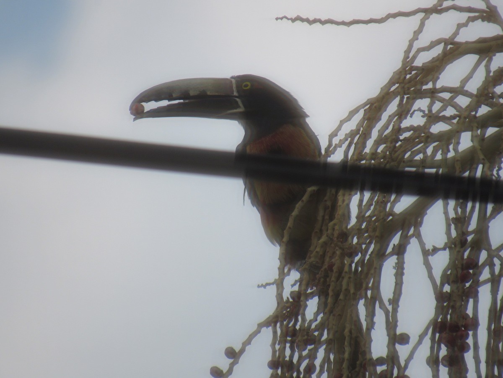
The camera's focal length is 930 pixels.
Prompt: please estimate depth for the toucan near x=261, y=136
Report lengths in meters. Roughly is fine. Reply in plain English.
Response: The toucan near x=261, y=136 is at a depth of 0.93 meters.

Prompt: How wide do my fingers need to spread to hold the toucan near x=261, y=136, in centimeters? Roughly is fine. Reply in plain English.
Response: Edge to edge, the toucan near x=261, y=136 spans 8 centimeters.

